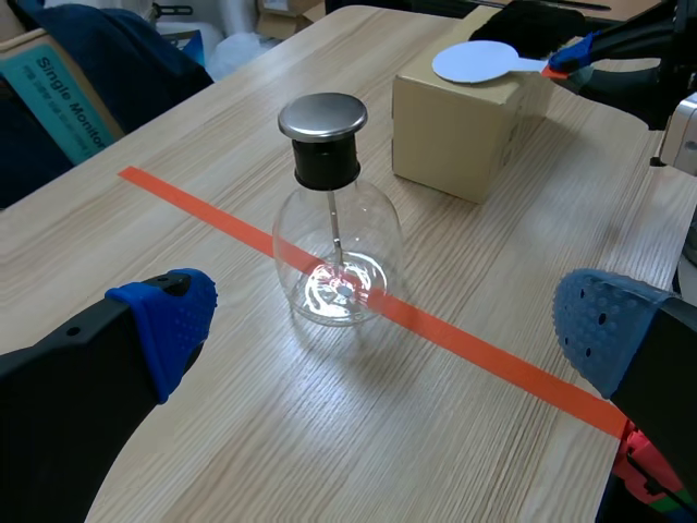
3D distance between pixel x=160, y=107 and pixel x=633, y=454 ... 0.650 m.
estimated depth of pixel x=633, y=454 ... 0.253 m.
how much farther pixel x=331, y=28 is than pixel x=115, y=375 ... 0.608 m.
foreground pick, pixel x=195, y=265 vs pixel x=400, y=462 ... Pixel x=400, y=462.
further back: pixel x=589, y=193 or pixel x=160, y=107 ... Pixel x=160, y=107.
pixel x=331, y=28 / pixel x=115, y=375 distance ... 0.733 m.
